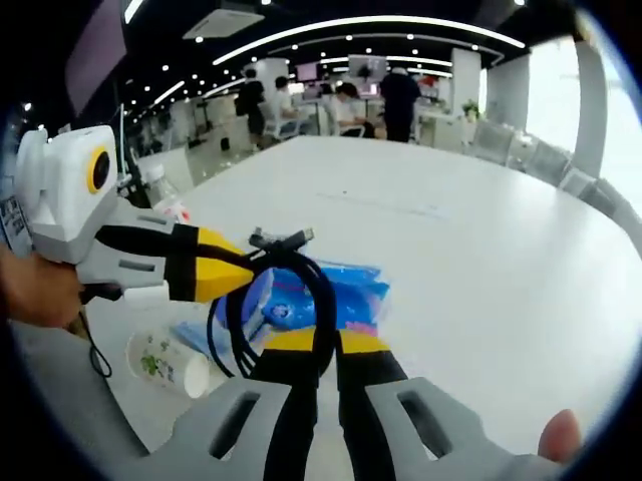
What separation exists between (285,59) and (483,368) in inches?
255.15

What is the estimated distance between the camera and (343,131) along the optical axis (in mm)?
2340

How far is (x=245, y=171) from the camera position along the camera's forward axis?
681 mm

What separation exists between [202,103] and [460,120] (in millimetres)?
5608

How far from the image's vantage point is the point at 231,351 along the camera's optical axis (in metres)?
0.192

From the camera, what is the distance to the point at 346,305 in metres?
0.222

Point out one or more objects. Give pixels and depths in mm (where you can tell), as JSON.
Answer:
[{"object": "paper cup", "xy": [167, 363], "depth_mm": 132}, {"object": "plastic bottle", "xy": [161, 192], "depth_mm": 257}, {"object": "white table", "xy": [482, 251], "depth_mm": 296}, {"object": "cable", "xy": [323, 291]}]

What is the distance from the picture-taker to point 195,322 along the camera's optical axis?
0.229 m

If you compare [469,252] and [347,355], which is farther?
[469,252]

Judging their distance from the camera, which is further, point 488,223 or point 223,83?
point 223,83

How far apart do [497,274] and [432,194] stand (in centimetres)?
26.3

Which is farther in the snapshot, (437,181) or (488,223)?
(437,181)

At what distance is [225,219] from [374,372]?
1.457 ft

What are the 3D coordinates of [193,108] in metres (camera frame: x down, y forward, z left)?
(-3.243, 3.904, 3.344)

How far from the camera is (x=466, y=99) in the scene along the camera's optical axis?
3470mm

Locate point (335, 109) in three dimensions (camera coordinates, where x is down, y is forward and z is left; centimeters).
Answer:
(-156.5, 229.4, -13.0)

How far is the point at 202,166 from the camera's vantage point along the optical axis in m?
3.595

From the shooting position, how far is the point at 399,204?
42.8cm
